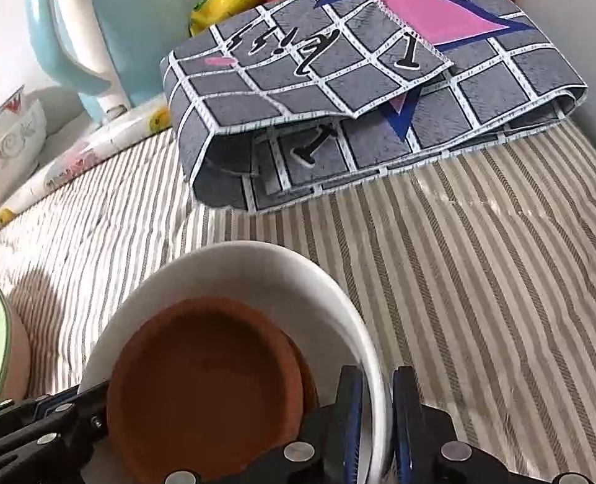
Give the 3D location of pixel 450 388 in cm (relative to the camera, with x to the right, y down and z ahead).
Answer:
(6.0, 5.9, 13.7)

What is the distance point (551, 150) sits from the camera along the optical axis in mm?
193

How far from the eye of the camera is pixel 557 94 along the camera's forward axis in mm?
168

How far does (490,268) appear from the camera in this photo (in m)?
0.16

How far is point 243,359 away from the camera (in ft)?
0.40

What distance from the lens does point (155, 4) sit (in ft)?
1.00

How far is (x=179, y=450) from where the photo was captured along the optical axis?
11.3cm

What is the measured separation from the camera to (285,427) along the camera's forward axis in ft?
0.34

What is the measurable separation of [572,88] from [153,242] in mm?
277

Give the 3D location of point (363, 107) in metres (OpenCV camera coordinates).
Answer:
(0.035, -0.078, 0.209)

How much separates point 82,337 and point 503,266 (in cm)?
25.3

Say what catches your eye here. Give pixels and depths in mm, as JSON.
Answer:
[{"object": "white bowl", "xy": [258, 267], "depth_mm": 131}, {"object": "striped table", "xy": [555, 322], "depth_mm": 137}]

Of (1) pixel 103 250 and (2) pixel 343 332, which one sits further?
(1) pixel 103 250

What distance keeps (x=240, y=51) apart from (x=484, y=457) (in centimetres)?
28.3

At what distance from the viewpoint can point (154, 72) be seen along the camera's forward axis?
33.2cm

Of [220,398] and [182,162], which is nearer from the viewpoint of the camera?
[220,398]

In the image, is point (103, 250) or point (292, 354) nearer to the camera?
point (292, 354)

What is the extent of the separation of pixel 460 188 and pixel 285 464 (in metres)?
0.17
